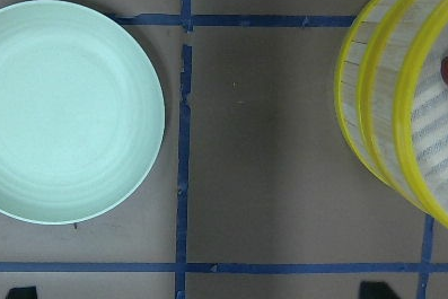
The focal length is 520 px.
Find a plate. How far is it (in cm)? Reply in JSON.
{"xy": [50, 126], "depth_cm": 48.5}
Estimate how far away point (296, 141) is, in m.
0.49
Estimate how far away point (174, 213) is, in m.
0.51
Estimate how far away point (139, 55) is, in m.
0.46
